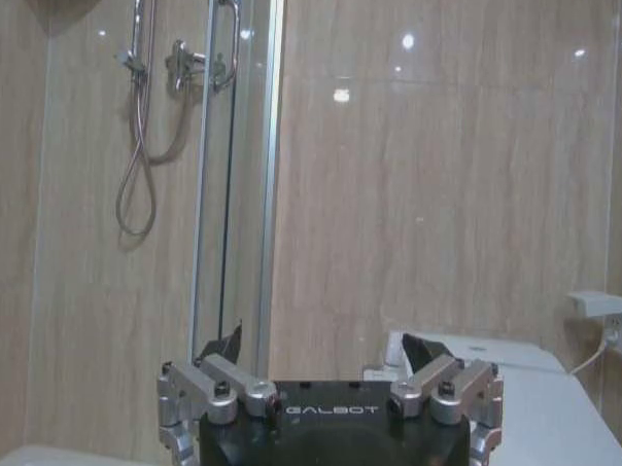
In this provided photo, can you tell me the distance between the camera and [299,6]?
1.157 m

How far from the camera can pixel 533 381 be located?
0.713 meters

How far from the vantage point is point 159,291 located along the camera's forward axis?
1.108 meters

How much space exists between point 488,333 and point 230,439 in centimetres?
110.6

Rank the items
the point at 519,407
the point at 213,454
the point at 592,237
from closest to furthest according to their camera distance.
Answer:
the point at 213,454, the point at 519,407, the point at 592,237

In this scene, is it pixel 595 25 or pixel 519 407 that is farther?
pixel 595 25

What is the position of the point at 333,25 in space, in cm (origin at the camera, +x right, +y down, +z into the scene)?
(7.2, -53.0, 114.2)

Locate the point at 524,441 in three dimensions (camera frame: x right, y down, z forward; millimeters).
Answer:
(411, 302, 636)

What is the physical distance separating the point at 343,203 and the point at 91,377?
946mm

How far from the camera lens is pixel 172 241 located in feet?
3.665

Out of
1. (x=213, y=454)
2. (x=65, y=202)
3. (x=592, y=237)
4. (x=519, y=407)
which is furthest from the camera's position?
(x=65, y=202)

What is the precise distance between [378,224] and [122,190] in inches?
34.38

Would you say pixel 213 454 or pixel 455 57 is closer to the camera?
pixel 213 454

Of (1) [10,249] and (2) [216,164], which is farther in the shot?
(1) [10,249]

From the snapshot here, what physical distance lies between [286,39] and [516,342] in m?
1.045

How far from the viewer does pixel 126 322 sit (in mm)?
1108

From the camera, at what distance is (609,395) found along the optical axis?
38.12 inches

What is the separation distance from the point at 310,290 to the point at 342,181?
0.950 ft

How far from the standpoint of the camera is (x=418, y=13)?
1.120 m

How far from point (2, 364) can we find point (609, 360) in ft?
6.143

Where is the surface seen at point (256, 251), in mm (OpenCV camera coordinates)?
(-174, 45, 1056)

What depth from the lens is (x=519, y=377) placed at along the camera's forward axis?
72.1 centimetres

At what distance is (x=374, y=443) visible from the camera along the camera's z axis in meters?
0.109
